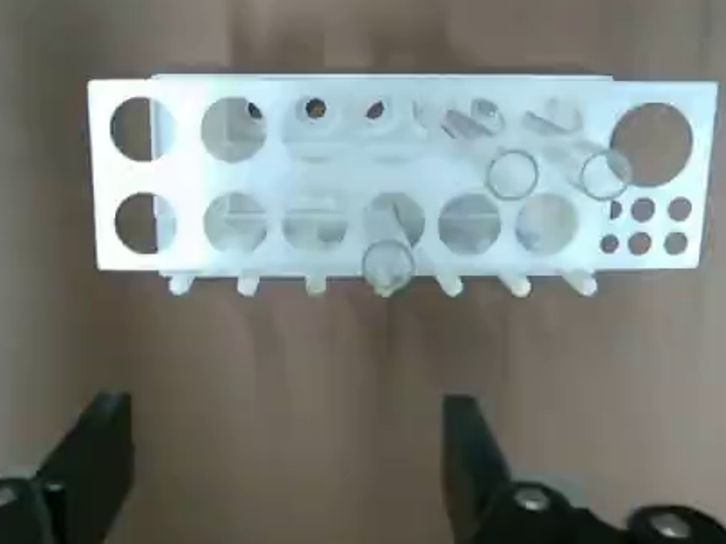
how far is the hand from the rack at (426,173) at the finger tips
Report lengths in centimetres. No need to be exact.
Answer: 12
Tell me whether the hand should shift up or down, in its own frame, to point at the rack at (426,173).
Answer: up
